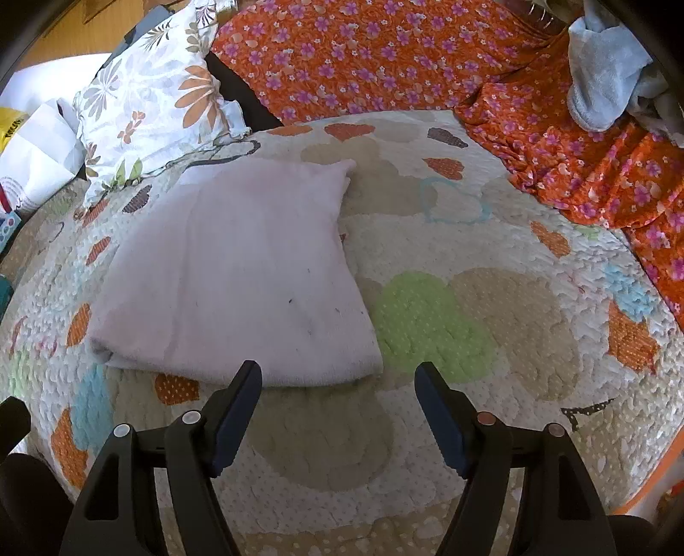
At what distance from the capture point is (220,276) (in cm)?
16.7

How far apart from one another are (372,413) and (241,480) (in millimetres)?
86

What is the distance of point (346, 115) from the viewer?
45.2 centimetres

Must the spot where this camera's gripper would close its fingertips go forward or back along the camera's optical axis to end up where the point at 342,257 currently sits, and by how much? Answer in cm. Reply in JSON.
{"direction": "forward", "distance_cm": 4.9}

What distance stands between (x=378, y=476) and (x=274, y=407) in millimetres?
72

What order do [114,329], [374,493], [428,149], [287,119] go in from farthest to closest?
[287,119] > [428,149] > [114,329] > [374,493]

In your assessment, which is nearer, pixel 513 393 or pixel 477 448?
pixel 477 448

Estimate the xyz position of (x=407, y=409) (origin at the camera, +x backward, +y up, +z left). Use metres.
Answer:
(-0.137, -0.065, -0.040)

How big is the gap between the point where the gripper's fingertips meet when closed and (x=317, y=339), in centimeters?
2.2

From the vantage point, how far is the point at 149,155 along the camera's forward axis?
0.37m

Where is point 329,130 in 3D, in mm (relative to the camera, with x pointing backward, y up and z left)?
(-390, 282, 14)

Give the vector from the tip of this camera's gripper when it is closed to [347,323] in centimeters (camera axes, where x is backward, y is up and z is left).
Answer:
(-1.7, 2.1, -0.4)

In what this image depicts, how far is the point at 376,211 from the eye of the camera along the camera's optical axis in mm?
257

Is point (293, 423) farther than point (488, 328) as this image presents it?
No

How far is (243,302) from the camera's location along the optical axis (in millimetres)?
157

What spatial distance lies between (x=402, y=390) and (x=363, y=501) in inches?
2.72

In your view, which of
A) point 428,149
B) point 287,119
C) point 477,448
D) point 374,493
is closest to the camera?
point 477,448

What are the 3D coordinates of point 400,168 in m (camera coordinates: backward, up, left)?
(-0.307, 0.164, -0.081)

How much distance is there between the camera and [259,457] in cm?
12.4

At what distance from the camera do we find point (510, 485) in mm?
98

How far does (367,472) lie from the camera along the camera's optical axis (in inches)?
4.61

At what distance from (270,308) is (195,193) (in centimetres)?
16.7

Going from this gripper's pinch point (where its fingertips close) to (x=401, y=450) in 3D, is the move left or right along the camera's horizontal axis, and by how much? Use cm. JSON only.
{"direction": "right", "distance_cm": 3.4}

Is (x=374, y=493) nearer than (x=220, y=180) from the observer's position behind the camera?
Yes

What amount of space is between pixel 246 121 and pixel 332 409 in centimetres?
56.7

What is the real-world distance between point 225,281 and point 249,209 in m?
0.07

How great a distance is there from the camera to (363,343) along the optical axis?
138mm
